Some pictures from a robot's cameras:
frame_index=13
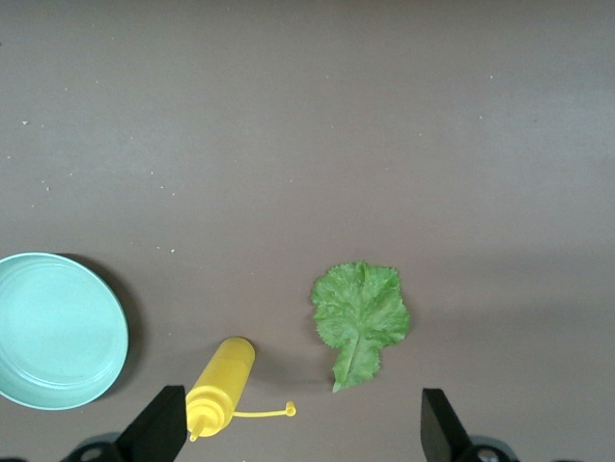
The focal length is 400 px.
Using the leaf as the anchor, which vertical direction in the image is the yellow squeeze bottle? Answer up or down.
down
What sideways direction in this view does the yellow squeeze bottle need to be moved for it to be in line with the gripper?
right
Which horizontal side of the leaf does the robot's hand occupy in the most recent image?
left
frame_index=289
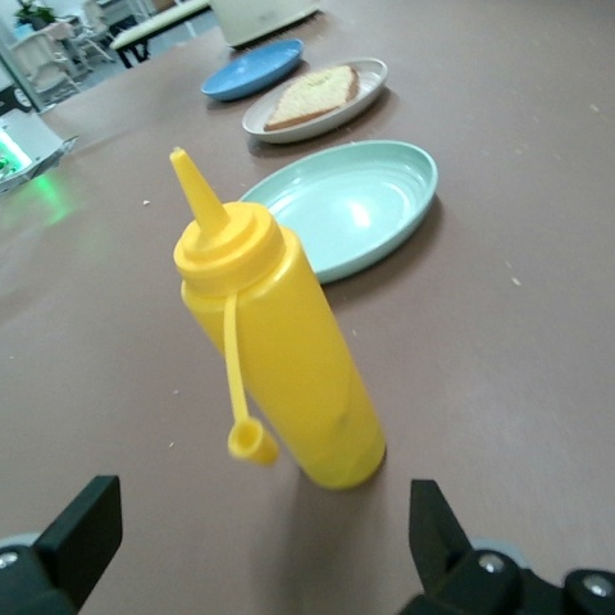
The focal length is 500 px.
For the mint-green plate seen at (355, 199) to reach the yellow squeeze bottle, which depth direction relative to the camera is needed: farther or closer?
closer
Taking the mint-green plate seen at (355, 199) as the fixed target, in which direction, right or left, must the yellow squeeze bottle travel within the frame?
right
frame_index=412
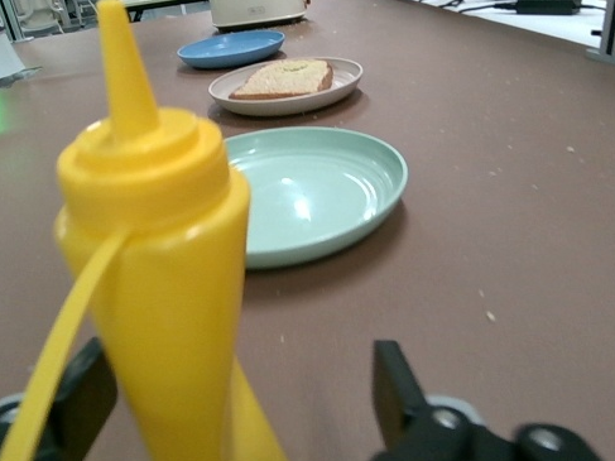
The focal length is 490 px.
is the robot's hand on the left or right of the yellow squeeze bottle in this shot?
right
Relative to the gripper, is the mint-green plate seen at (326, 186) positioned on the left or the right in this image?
right
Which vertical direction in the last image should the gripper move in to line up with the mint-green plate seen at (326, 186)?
up
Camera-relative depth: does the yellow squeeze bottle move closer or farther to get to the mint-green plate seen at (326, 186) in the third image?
farther
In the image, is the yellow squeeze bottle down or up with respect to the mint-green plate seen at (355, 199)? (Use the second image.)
down
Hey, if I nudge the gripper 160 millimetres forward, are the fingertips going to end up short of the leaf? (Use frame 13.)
yes
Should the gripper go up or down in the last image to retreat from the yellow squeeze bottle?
down
